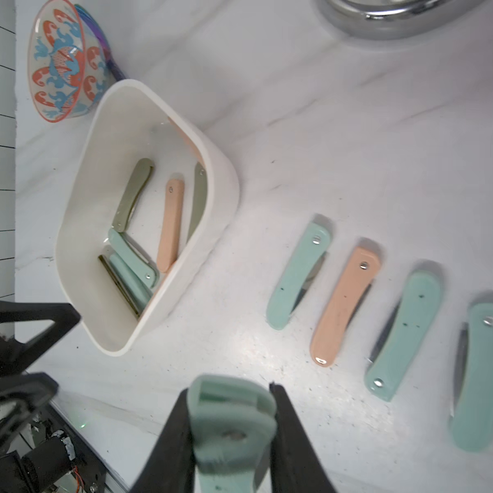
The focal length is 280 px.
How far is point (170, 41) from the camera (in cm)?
29.7
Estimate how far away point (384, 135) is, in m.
0.203
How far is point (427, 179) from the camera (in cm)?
19.2
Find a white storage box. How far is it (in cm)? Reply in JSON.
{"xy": [224, 171], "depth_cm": 22.8}
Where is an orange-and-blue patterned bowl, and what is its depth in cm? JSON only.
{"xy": [62, 63], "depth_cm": 35.9}
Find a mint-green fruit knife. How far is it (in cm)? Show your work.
Position in the image: (232, 418)
Opposite edges: (191, 433), (276, 433)
Apparent span = 276 − 191 = 85 px
Actual span ≈ 2.1 cm
Depth = focal length × actual span / apparent span = 280 × 2.1 / 85 = 6.9 cm
